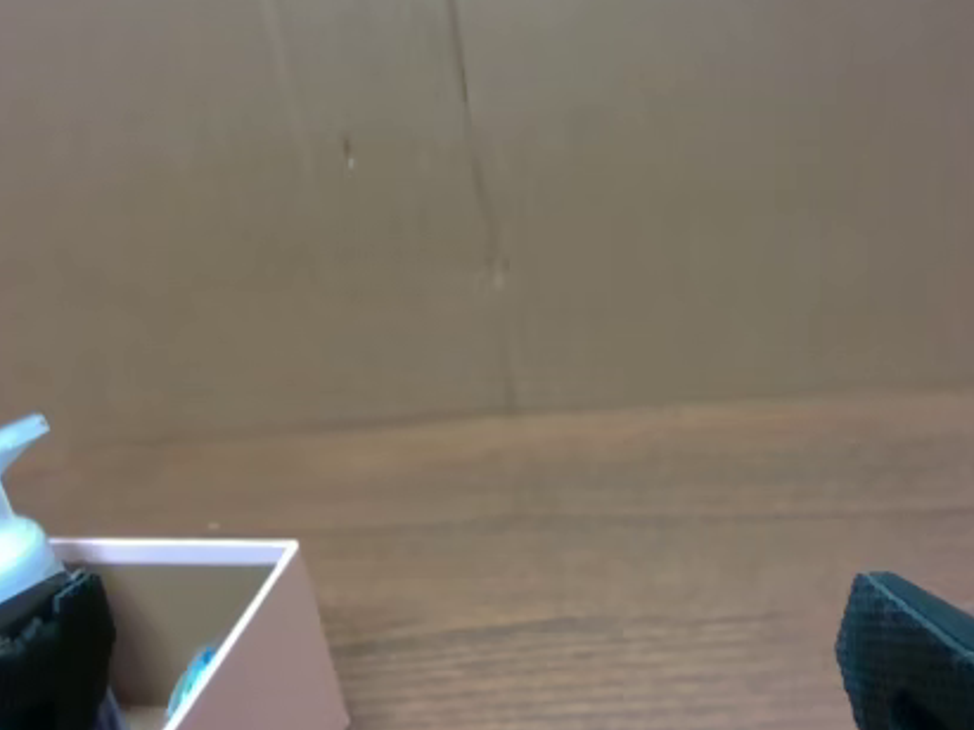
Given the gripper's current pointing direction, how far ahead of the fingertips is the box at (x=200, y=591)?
20.6cm

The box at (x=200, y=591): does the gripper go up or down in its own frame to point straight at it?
down

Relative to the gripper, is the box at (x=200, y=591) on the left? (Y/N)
Y

